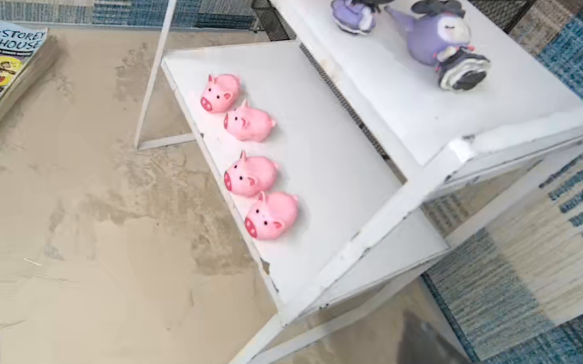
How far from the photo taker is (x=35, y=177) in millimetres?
491

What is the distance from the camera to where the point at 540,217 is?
0.58 m

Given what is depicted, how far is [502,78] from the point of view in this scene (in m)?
0.34

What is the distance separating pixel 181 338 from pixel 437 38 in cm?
37.0

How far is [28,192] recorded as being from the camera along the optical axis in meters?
0.48

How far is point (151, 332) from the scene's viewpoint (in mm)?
470

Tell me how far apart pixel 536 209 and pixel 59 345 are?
531 mm

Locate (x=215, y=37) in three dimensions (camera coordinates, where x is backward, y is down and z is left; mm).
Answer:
(-793, -255, 143)

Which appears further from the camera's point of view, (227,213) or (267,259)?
(227,213)

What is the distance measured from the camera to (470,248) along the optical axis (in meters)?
0.65

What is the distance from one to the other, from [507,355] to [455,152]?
0.48 m

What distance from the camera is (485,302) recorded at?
25.25 inches

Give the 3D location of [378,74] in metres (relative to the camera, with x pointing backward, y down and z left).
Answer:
(-0.280, -0.063, -0.050)

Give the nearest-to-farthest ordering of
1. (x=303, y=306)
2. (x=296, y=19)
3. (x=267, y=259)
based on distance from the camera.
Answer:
1. (x=296, y=19)
2. (x=303, y=306)
3. (x=267, y=259)

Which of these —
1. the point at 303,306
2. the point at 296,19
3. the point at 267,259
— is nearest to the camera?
the point at 296,19

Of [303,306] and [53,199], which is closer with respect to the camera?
[303,306]

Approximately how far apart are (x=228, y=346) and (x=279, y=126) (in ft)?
0.74

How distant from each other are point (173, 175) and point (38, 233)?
0.18 meters

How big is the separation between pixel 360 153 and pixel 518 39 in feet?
0.76

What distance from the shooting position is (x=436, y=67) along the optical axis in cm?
29.9

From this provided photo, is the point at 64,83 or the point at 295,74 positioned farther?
the point at 64,83

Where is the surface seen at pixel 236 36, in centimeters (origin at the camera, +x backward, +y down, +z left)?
(-81.9, -26.4, 10.7)

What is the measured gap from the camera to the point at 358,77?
0.885ft
